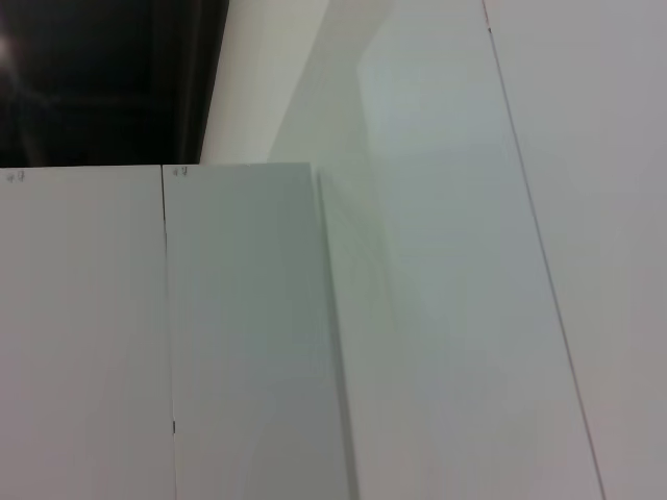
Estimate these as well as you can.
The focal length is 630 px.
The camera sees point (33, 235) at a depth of 53 in.
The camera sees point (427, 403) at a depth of 37 in.
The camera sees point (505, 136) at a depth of 29 in.
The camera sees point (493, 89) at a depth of 30 in.
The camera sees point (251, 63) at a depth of 78 in.
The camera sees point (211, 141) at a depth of 111 in.
